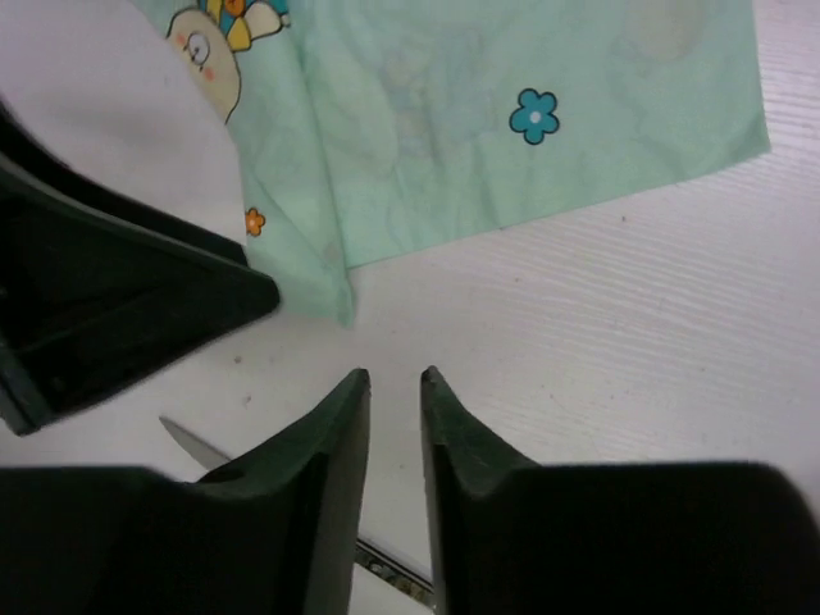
The approach depth from the fingertips to the knife is about 0.069 m.
To grasp the knife, the jaws have to slide left.
